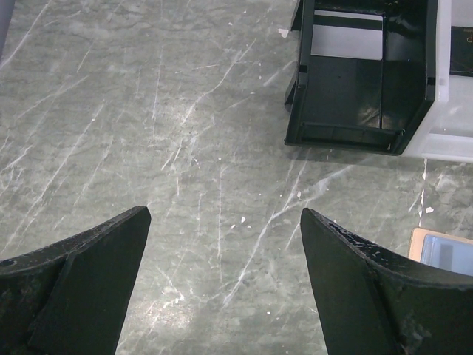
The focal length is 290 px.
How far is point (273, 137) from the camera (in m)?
0.325
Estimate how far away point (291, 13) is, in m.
0.340
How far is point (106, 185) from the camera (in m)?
0.322
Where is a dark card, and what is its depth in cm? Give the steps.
Pixel: (462, 35)
Opposite edges: (461, 26), (461, 75)
Apparent size = 75 − 26 = 49 px
Physical size ≈ 5.7 cm
Depth = focal length × physical size ÷ apparent size = 290 × 5.7 ÷ 49 = 33.7 cm
